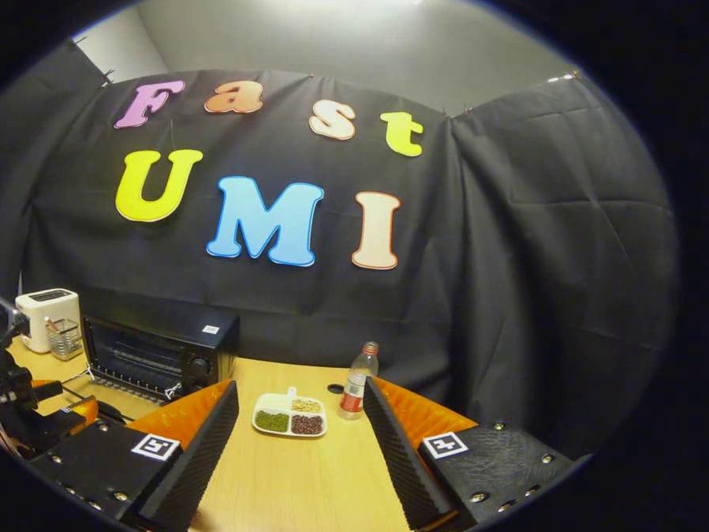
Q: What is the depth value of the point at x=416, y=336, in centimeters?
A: It's 86.7 cm away.
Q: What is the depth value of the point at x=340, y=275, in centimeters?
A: It's 79.7 cm away.
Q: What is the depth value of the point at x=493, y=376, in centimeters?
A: It's 71.0 cm away.
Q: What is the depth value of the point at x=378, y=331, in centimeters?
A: It's 82.3 cm away.
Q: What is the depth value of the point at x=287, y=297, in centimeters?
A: It's 74.5 cm away.
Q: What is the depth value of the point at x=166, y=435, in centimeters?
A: It's 5.6 cm away.
